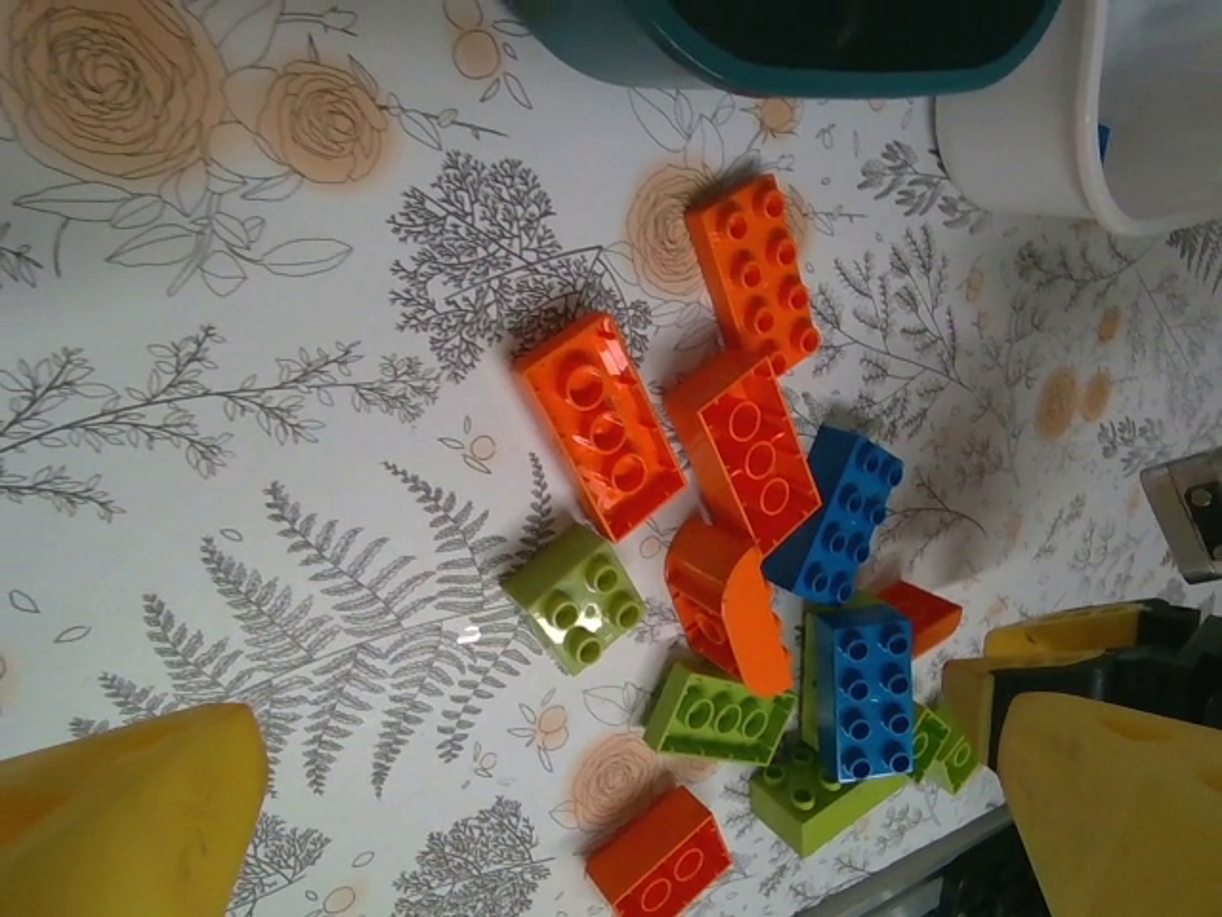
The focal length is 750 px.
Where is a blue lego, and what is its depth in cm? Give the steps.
Position in the image: (816, 562)
Opposite edges: (801, 594), (866, 439)
Size in pixels = sqrt((866 - 801)^2 + (594 - 439)^2) = 168 px
Real size: about 6.2 cm
Depth = focal length * real size / size in pixels = 750 * 6.2 / 168 = 27.7 cm
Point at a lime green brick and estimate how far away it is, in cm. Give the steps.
Position in the image: (575, 591)
Opposite edges: (542, 551), (613, 641)
Size in pixels = sqrt((613 - 542)^2 + (641 - 551)^2) = 115 px
Real size: about 3.5 cm
Depth = focal length * real size / size in pixels = 750 * 3.5 / 115 = 22.8 cm
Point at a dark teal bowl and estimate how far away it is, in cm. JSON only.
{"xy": [808, 48], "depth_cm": 23.4}
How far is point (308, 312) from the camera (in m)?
0.180
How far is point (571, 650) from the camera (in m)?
0.221
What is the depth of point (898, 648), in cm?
28.1
